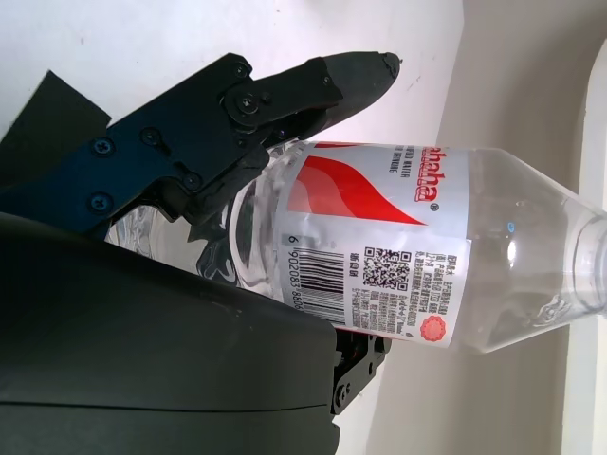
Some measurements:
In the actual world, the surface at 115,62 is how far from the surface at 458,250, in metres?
0.169 m
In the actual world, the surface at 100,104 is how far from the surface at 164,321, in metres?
0.146 m
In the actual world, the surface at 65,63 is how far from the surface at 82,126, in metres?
0.025 m
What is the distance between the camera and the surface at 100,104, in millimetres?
164 mm
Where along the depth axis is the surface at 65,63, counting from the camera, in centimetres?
15.0 cm
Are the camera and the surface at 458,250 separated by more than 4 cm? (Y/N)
Y
